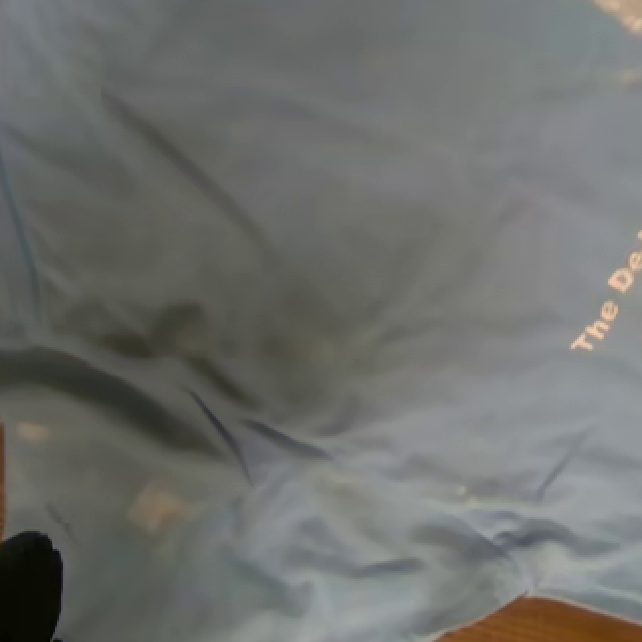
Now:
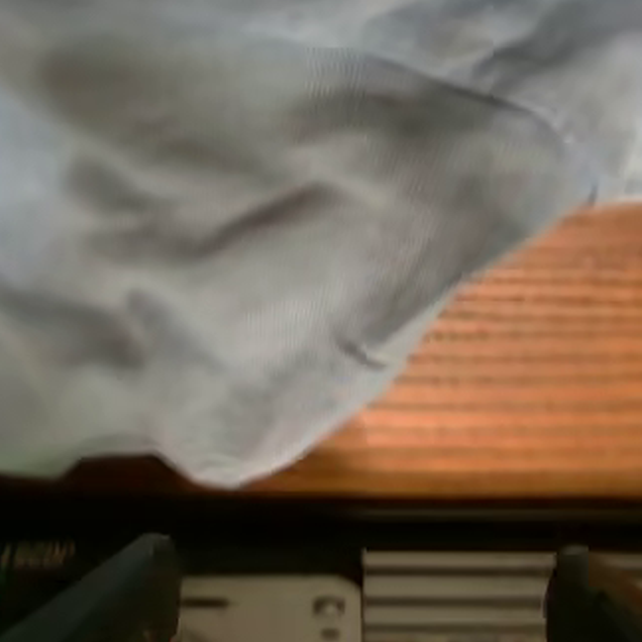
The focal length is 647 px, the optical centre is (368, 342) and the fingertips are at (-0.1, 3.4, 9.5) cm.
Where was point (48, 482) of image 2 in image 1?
out of view
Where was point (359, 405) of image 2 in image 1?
out of view
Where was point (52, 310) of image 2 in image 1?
[260, 577]
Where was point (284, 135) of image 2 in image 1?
[416, 539]
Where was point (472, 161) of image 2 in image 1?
[488, 572]
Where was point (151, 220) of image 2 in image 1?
[338, 553]
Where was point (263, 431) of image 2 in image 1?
out of view
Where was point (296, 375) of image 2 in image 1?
[364, 639]
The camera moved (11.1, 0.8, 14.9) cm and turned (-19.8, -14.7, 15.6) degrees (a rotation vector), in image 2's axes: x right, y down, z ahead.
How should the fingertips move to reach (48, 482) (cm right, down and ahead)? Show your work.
Match in image 1: out of view, so can't triangulate
Depth by eye ~ 18.2 cm
Right of the camera = (x - centre x) * depth / focal length = (48 - 368) * 18.2 / 647 = -9.0 cm
Down from the camera = (y - centre y) * depth / focal length = (482 - 342) * 18.2 / 647 = 3.9 cm
Offset = (right, down, depth) - fingertips = (-9.0, 3.9, 18.2) - (-0.1, 3.4, 9.5) = (-8.9, 0.5, 8.7) cm
Between the fingers? no
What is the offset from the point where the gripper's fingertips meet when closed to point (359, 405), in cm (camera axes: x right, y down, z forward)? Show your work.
Match in image 1: out of view, so can't triangulate
Depth by eye ~ 15.0 cm
Right of the camera = (x - centre x) * depth / focal length = (359 - 368) * 15.0 / 647 = -0.2 cm
Down from the camera = (y - centre y) * depth / focal length = (405 - 342) * 15.0 / 647 = 1.5 cm
Offset = (right, down, depth) - fingertips = (-0.2, 1.5, 15.0) - (-0.1, 3.4, 9.5) = (-0.1, -1.9, 5.5) cm
Between the fingers? no
